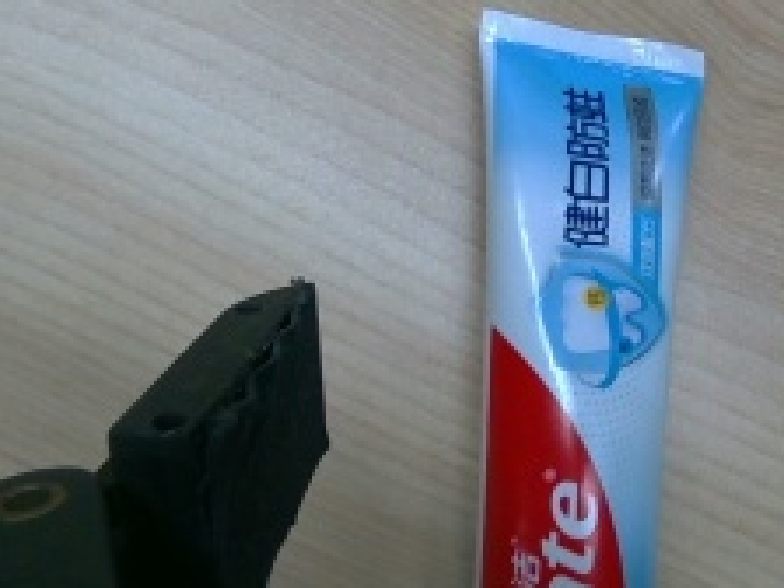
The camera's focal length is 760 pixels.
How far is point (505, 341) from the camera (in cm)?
16.4
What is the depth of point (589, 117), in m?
0.176
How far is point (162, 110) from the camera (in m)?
0.177
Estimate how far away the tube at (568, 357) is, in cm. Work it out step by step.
Real span ≈ 4.0 cm
Edge pixels: (489, 357), (668, 359)
Span in the image = √((668 − 489)² + (359 − 357)²) = 179 px
Depth = focal length × real span ÷ span in the image = 760 × 4.0 ÷ 179 = 17.0 cm
